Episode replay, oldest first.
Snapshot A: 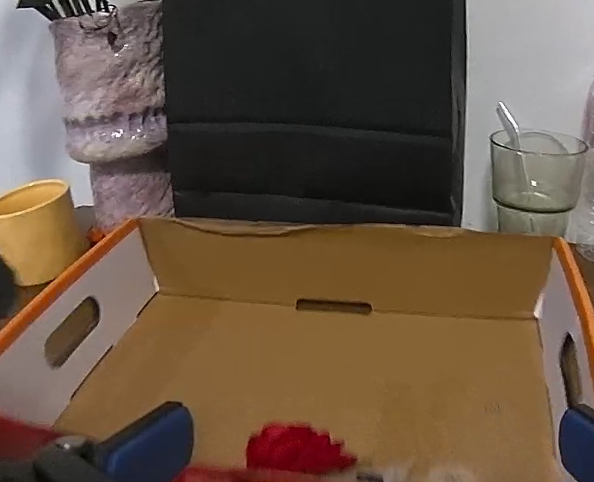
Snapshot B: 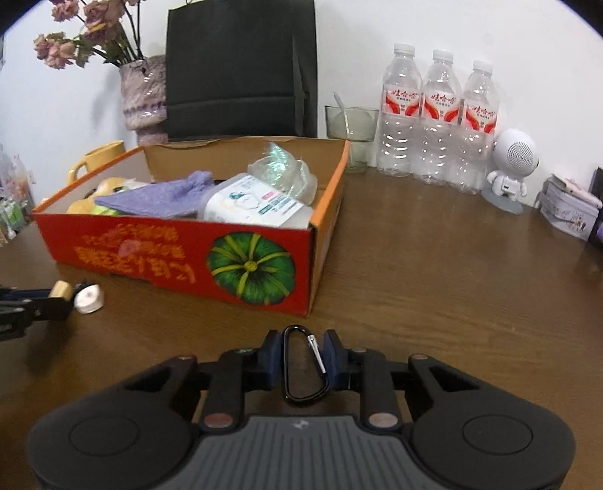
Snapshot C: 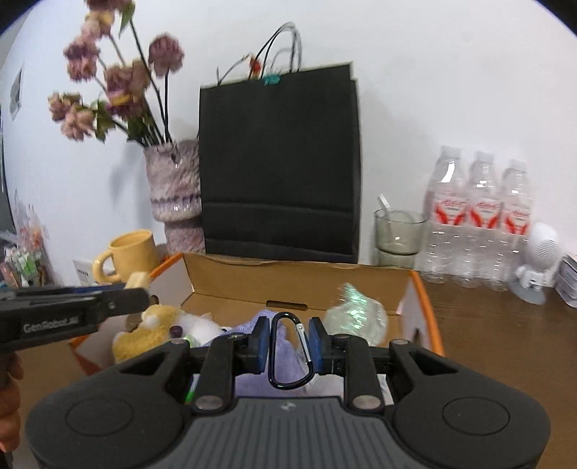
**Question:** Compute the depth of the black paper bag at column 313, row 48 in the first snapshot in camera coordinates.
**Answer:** Approximately 42.2 centimetres.

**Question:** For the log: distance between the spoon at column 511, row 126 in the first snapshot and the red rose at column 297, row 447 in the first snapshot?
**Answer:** roughly 37.6 centimetres

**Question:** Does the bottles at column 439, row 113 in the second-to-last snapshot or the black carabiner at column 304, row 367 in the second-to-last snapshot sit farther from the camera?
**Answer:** I'd go with the bottles.

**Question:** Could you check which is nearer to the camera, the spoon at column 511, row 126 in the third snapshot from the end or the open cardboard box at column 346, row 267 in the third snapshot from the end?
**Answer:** Looks like the open cardboard box.

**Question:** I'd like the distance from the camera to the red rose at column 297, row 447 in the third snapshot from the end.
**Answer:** The camera is 24.7 centimetres from the red rose at column 297, row 447 in the third snapshot from the end.

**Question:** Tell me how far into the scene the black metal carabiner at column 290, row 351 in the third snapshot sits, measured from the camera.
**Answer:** Its depth is about 24.2 centimetres.

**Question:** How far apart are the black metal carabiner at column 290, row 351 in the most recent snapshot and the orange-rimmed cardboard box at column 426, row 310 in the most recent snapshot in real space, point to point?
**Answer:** Roughly 13.7 centimetres.

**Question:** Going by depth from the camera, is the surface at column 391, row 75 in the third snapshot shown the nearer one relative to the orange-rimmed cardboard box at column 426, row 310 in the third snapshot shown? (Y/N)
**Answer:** N

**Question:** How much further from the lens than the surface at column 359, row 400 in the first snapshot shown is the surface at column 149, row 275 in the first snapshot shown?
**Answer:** Roughly 12.5 centimetres farther from the camera.

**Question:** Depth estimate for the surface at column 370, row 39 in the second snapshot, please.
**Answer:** I'd estimate 33.6 centimetres.

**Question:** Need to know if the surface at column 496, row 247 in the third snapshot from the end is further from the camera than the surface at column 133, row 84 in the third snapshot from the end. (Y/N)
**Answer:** N

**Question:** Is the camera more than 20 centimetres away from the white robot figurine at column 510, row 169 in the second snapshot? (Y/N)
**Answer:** Y

